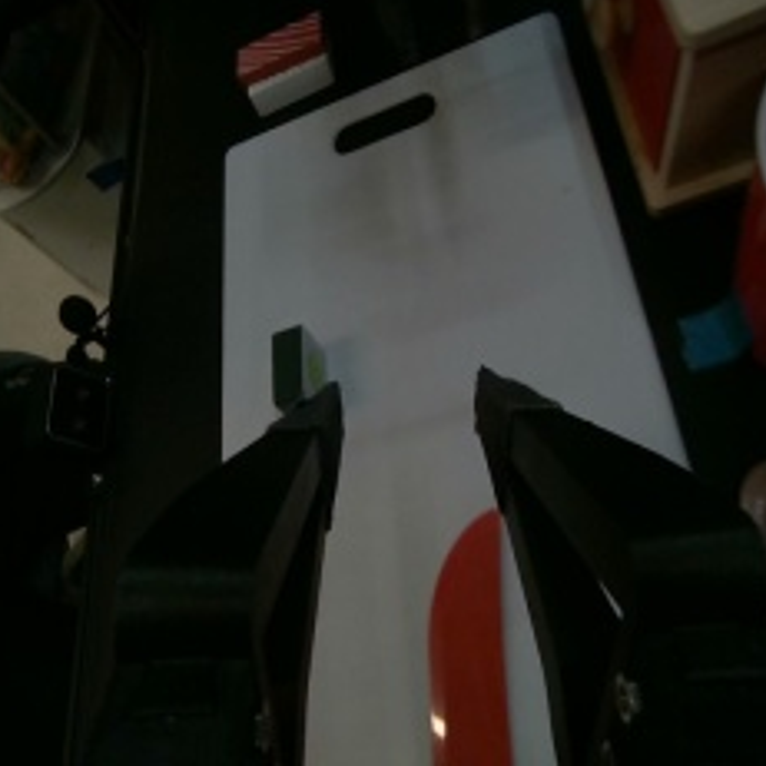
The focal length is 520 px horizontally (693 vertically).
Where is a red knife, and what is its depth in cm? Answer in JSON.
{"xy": [489, 631], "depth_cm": 26.9}
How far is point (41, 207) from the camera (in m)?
0.868
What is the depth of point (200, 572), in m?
0.071
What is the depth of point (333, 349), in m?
0.354
